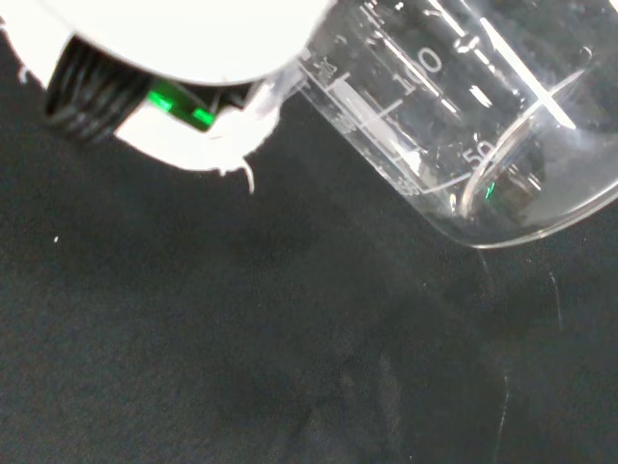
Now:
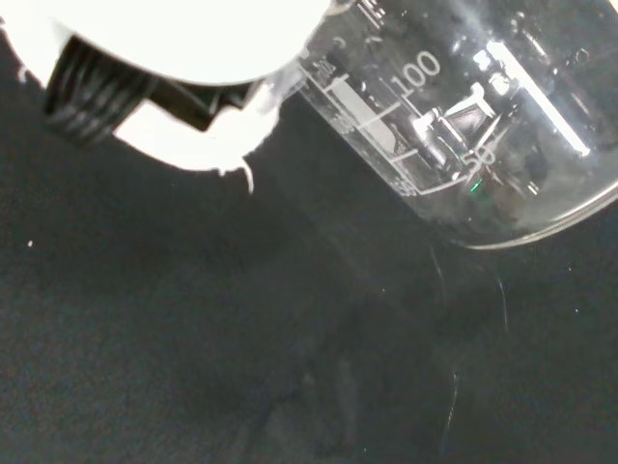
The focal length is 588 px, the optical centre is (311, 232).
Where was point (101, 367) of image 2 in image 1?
[131, 368]
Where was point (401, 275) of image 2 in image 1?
[443, 267]
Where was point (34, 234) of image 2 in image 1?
[59, 230]
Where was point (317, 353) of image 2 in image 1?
[355, 352]
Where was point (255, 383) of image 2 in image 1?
[291, 384]
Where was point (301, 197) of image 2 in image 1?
[334, 187]
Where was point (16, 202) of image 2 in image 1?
[42, 197]
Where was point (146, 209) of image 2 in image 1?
[173, 202]
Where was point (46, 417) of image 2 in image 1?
[75, 420]
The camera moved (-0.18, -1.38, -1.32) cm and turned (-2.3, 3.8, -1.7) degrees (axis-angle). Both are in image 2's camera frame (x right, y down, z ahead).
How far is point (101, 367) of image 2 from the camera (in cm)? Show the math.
Same point in image 1: (131, 368)
Lens distortion: small
Without the rotation = (131, 368) rotated by (2.3, -3.8, 1.7) degrees = (85, 340)
Parallax in y = 340 - 367 = -27 px
Pixels from centre = 340 - 232 = 108 px
Depth = (focal length * move down - pixels from centre * move ahead) / parallax = (588 * (-1.38) - 108 * (-1.32)) / (-27) = (-811.44 - (-142.56)) / (-27) = -668.88 / (-27) = 24.8 cm
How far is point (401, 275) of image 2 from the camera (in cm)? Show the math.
Same point in image 1: (443, 267)
Lens distortion: small
Without the rotation = (443, 267) rotated by (2.3, -3.8, 1.7) degrees = (402, 246)
Parallax in y = 246 - 275 = -29 px
Pixels from centre = 246 - 232 = 14 px
Depth = (focal length * move down - pixels from centre * move ahead) / parallax = (588 * (-1.38) - 14 * (-1.32)) / (-29) = (-811.44 - (-18.48)) / (-29) = -792.96 / (-29) = 27.3 cm
